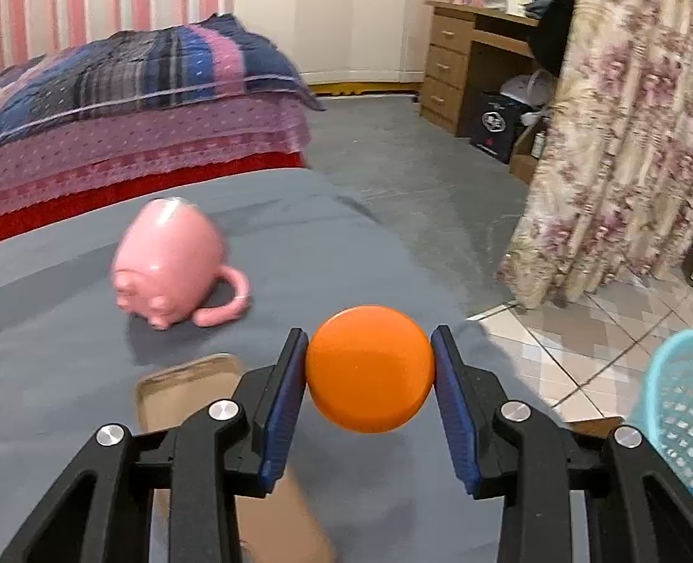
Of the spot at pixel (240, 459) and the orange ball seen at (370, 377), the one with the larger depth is the orange ball seen at (370, 377).
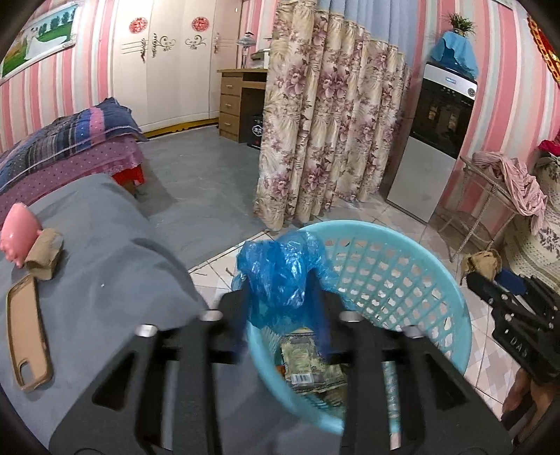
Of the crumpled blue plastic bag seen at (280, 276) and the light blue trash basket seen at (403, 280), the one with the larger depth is the light blue trash basket.
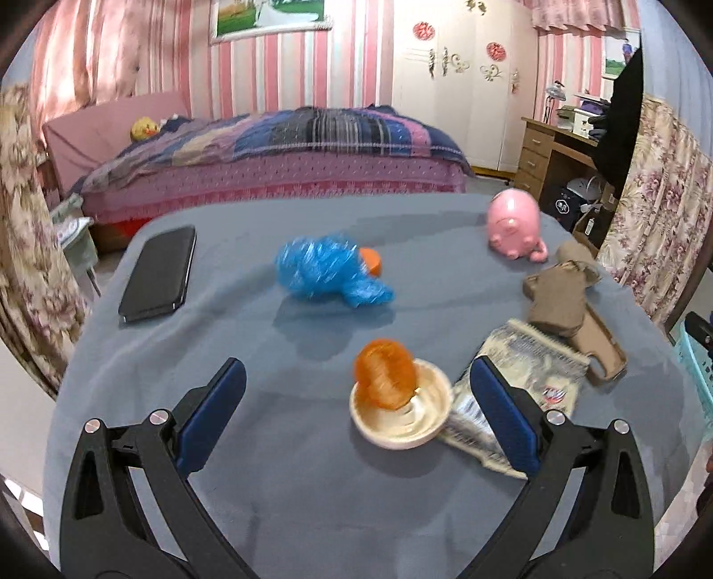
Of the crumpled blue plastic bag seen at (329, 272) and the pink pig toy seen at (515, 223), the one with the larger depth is the pink pig toy.
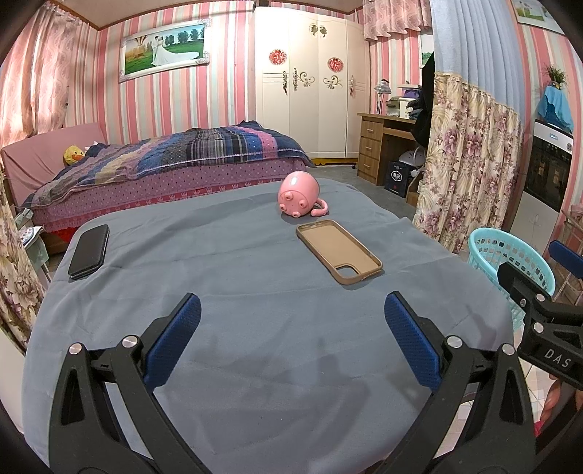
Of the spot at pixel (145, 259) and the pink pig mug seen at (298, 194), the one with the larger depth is the pink pig mug seen at (298, 194).
